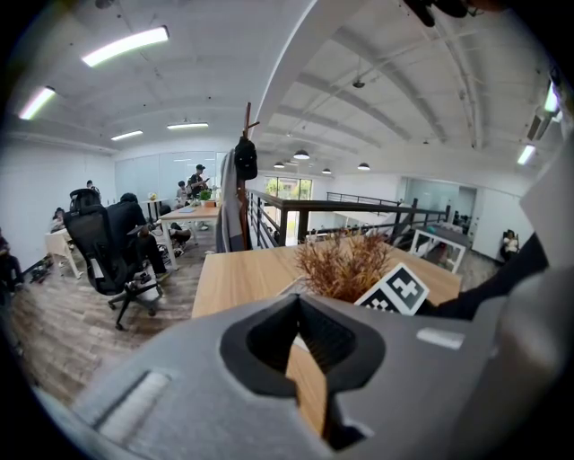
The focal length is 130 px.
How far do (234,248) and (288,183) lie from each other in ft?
17.527

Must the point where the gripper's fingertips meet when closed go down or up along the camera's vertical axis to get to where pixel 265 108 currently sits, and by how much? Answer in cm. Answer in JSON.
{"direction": "up", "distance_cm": 157.5}

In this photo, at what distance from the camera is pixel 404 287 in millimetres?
133

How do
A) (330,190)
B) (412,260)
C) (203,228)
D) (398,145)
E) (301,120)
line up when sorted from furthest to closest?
(330,190), (398,145), (301,120), (203,228), (412,260)

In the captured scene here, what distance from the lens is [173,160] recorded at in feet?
10.887

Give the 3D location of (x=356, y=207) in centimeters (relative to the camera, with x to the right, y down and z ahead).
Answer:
(54.8, -16.9, 109.6)

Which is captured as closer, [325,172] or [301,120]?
[301,120]

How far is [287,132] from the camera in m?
4.447

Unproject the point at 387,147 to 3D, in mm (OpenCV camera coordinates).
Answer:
(3958, -3355, 4519)

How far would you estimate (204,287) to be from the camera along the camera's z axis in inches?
15.63

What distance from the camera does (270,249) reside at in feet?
2.409

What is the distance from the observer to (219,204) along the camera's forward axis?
195.3 cm

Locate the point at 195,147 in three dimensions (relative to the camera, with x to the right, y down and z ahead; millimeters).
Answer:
(-3186, -2632, 3518)

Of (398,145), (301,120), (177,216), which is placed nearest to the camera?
(177,216)

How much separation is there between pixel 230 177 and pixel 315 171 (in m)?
5.729

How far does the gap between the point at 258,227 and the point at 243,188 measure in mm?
1229

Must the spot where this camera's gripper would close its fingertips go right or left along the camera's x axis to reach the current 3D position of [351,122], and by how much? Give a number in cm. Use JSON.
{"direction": "right", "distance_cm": 191.7}

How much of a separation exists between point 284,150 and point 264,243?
5052mm

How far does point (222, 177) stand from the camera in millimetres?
854

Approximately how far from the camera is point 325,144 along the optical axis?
4940mm

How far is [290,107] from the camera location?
3.164 meters

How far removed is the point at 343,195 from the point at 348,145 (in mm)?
2322

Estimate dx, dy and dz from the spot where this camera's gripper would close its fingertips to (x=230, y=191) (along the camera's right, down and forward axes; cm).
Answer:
(-43.4, -29.7, 74.7)

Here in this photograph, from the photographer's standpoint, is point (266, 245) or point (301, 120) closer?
point (266, 245)

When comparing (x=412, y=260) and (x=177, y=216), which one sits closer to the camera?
(x=412, y=260)

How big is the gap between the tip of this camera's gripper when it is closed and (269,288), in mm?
370

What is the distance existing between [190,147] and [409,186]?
8386 millimetres
